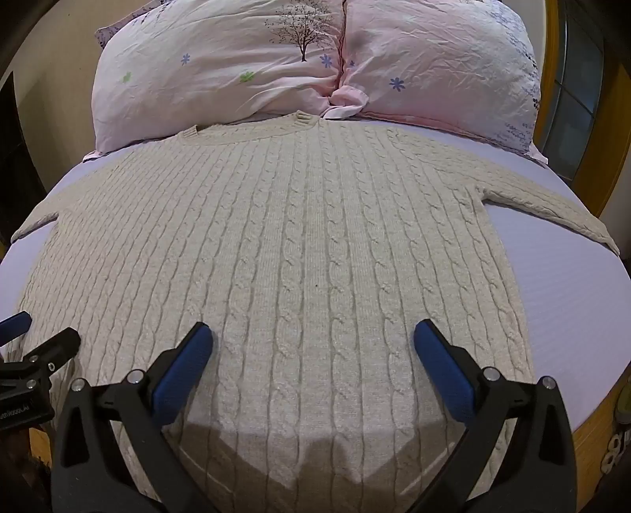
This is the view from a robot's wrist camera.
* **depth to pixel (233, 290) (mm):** 140
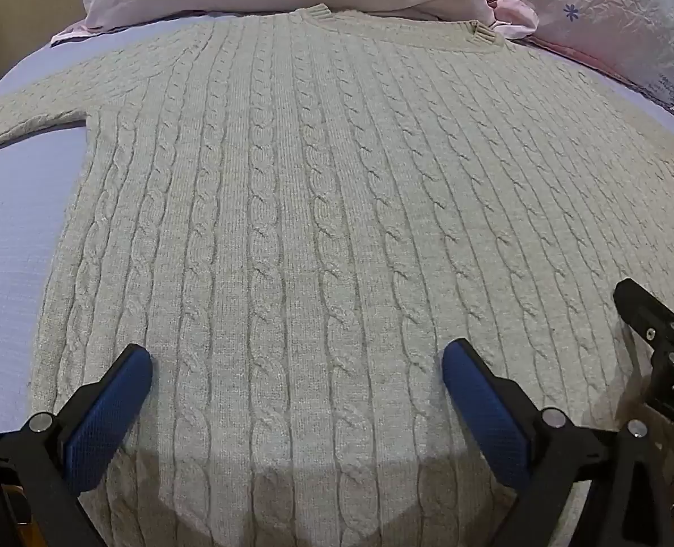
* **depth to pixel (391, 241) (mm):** 131
